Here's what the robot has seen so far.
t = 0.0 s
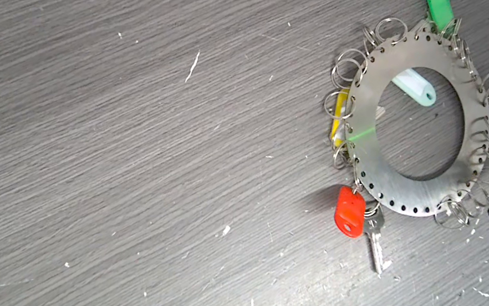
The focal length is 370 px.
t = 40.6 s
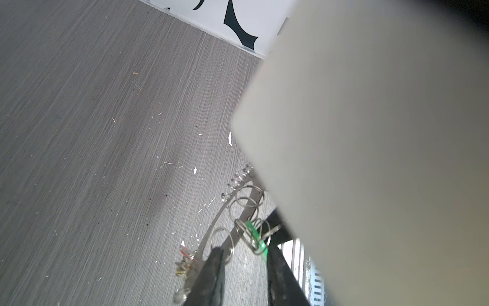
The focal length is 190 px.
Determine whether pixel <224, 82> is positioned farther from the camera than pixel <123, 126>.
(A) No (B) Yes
(B) Yes
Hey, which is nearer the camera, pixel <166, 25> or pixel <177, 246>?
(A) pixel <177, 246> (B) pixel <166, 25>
(A) pixel <177, 246>
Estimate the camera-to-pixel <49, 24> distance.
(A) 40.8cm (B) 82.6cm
(A) 40.8cm
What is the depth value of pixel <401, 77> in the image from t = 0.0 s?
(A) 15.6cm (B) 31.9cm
(B) 31.9cm
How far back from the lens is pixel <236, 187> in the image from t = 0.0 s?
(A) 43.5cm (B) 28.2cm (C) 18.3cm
(B) 28.2cm
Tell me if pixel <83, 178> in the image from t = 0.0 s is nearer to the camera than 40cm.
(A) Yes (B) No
(A) Yes
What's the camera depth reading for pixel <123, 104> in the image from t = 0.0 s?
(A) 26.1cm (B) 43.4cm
(A) 26.1cm
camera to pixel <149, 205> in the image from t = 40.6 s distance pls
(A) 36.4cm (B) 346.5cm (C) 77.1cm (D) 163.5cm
(A) 36.4cm
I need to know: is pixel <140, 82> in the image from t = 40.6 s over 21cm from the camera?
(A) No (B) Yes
(B) Yes
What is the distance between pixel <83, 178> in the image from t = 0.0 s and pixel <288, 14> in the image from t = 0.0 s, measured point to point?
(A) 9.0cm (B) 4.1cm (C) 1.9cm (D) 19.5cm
(D) 19.5cm
